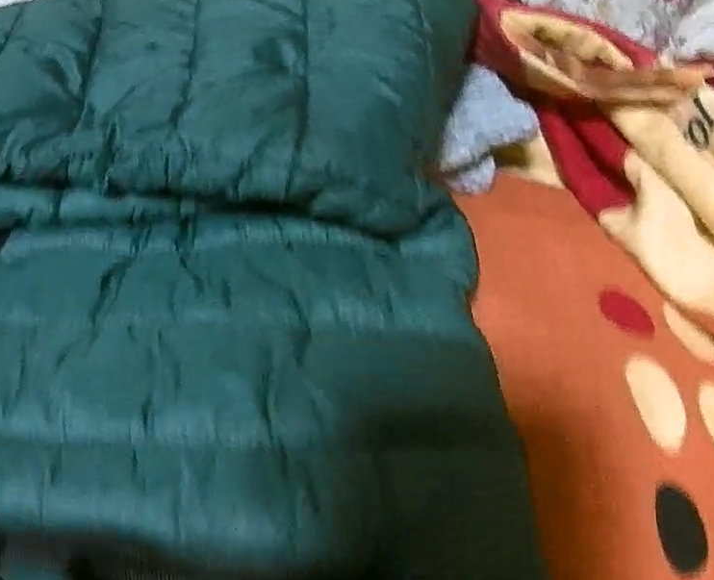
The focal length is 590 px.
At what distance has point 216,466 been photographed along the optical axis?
14.4cm

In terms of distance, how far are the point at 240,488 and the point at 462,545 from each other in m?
0.058

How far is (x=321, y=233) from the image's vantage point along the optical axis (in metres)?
0.219

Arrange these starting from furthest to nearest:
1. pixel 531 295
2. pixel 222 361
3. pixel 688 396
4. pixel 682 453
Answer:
pixel 531 295
pixel 688 396
pixel 682 453
pixel 222 361

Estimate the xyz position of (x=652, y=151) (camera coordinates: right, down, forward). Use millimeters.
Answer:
(166, -83, 294)

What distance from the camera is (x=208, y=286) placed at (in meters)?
0.196

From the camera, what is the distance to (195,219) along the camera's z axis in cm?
23.0

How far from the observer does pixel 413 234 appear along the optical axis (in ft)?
0.727

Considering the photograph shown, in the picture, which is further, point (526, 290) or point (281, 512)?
point (526, 290)

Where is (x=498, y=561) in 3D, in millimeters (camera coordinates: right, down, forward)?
(37, 62, 130)

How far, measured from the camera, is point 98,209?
22.0 centimetres

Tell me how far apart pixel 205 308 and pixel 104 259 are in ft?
0.182

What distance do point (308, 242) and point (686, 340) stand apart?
0.175m

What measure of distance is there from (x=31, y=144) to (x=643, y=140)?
0.986 ft

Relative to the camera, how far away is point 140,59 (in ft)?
0.774

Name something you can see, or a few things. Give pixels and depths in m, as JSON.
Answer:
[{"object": "patterned orange blanket", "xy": [657, 417], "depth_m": 0.202}, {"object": "quilted dark-green puffer jacket", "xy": [176, 360], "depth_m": 0.170}]

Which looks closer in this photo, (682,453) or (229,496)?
(229,496)

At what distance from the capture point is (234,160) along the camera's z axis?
0.663ft
